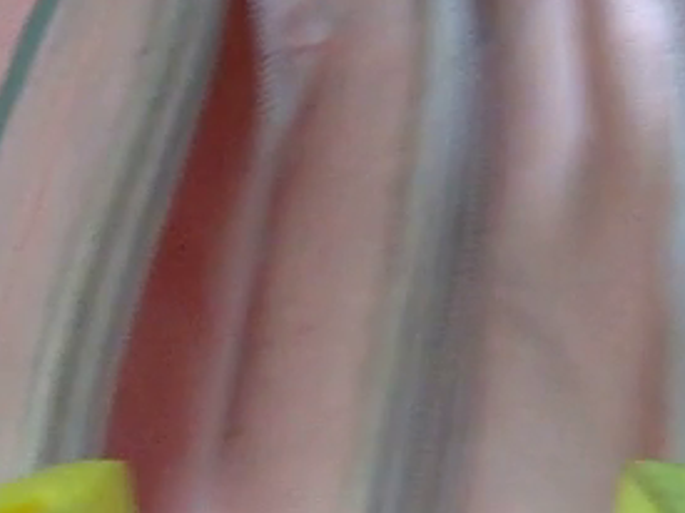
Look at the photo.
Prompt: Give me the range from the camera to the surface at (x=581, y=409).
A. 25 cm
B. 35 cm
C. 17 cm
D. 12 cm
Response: C

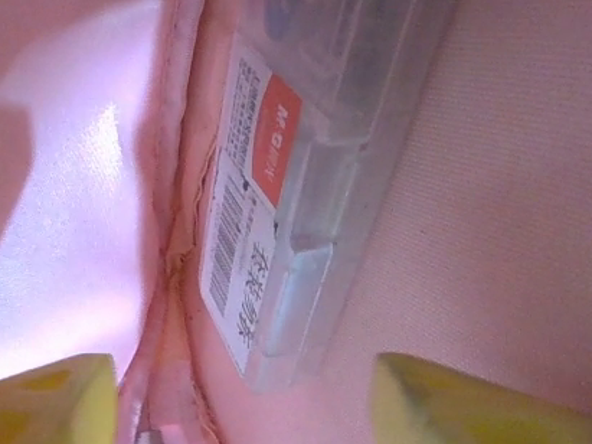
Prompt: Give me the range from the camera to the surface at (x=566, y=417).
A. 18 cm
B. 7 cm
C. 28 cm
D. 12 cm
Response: B

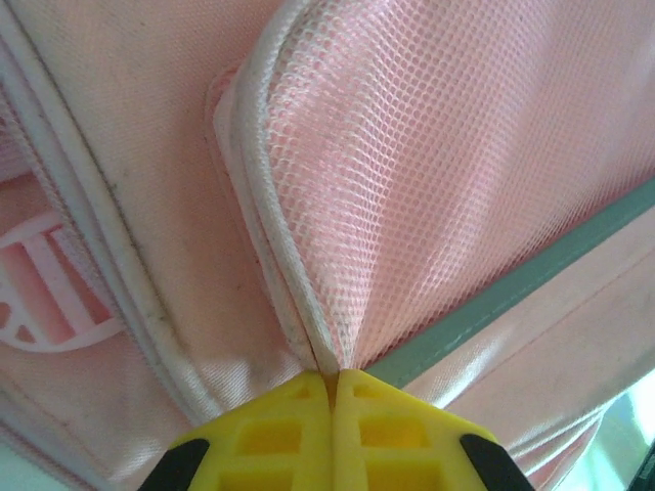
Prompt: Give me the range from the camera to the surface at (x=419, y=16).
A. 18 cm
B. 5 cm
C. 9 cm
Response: C

